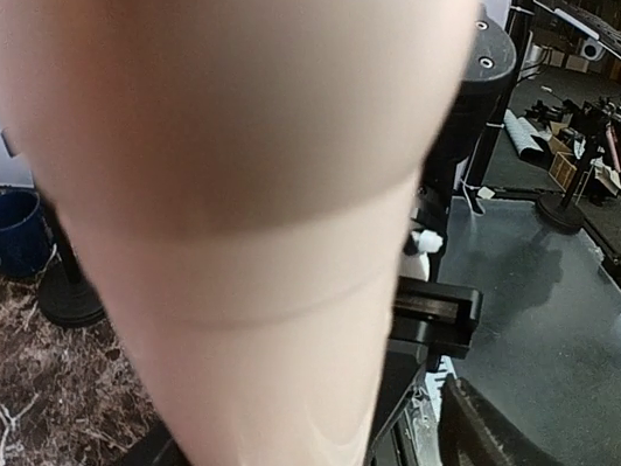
Prompt: Should the hand be moved left or right to match up with the stand at pixel [69, 303]?
Response: left

Prompt: How deep is the stand at pixel [69, 303] relative to the fingertips, in the gripper's pointing direction? [centimeters] A rough figure will do.
Response: 23 cm

